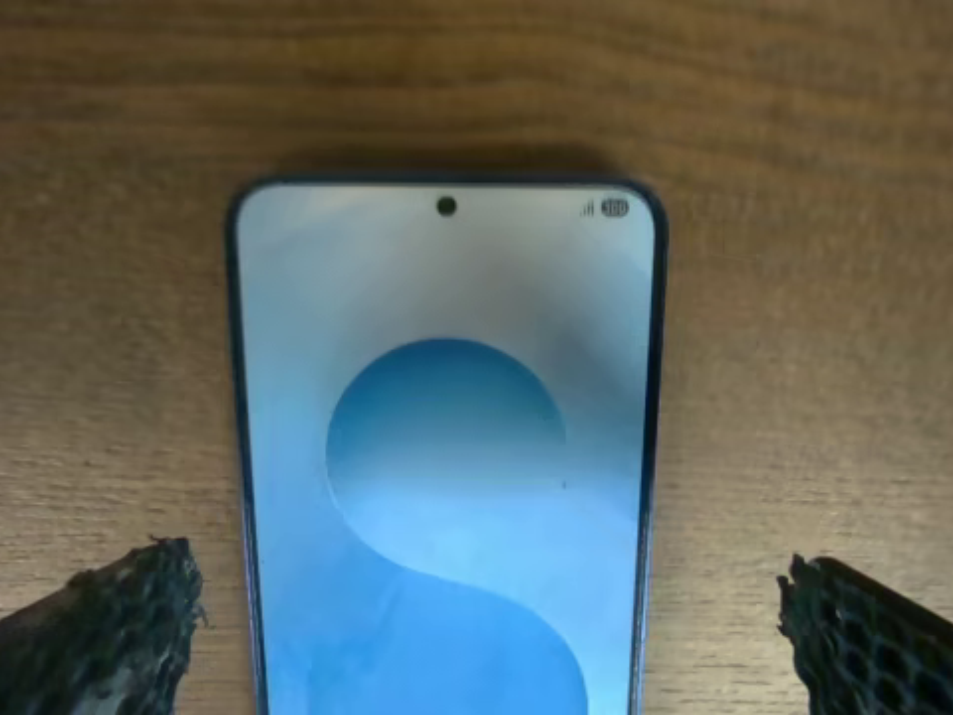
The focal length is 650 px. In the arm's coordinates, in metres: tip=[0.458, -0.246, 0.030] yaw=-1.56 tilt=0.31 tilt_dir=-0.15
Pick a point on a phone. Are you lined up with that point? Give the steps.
Phone: at (447, 300)
Where the gripper would land: (491, 519)
Error right in the image ≈ -0.008 m
Error up in the image ≈ 0.040 m
Image right, in the arm's axes = (cos(yaw), sin(yaw)) = (cos(-1.56), sin(-1.56)) = (0.011, -1.000)
Image up, in the arm's axes = (-sin(yaw), cos(yaw)) = (1.000, 0.011)
Move = error right × image right + error up × image up = -0.008 × (0.011, -1.000) + 0.040 × (1.000, 0.011) = (0.040, 0.008) m
New position = tip + move = (0.458, -0.246) + (0.040, 0.008) = (0.498, -0.238) m
Length of the move = √(0.040² + 0.008²) = 0.041 m
Lined up (within 0.02 m)? 0.041 ≥ 0.02, so no
